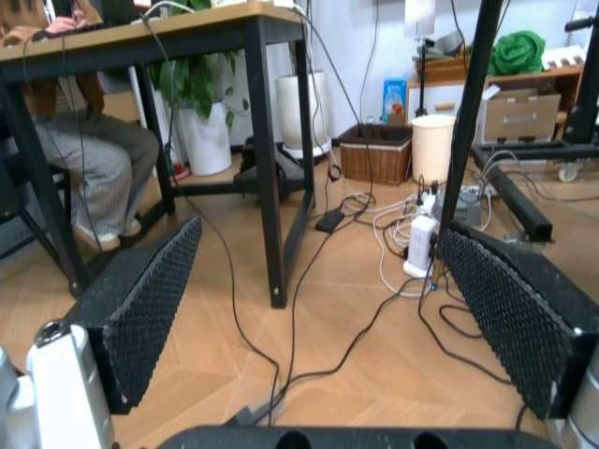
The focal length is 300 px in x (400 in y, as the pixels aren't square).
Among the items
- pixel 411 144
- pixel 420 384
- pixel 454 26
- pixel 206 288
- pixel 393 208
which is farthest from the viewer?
pixel 454 26

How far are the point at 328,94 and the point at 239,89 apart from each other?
72.9 cm

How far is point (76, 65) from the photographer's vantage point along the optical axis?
0.933 metres

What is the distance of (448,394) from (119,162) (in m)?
1.298

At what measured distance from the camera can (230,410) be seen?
790mm

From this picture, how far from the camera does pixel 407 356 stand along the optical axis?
861 millimetres

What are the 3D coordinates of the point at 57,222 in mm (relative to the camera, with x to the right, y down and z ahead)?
(-928, -16, 1155)

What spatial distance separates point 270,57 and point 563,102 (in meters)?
2.062

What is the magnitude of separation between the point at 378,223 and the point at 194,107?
1.496m

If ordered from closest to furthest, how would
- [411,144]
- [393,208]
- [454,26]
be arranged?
[393,208]
[411,144]
[454,26]

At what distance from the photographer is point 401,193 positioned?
1729 millimetres

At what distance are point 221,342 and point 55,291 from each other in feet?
3.014

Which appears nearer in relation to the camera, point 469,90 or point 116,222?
point 469,90

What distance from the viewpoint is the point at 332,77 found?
2.446m

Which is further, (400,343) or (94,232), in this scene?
(94,232)

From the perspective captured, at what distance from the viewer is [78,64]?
3.053ft

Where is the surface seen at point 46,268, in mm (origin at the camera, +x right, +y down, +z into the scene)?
(-1285, 158, 1527)

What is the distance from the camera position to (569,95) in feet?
6.145

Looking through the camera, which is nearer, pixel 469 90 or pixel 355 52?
pixel 469 90

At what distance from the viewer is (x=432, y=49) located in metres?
1.985

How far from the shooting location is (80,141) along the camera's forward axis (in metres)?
1.166

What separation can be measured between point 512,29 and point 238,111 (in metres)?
2.000

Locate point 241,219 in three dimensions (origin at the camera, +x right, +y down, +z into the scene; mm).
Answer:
(-321, -34, 1699)
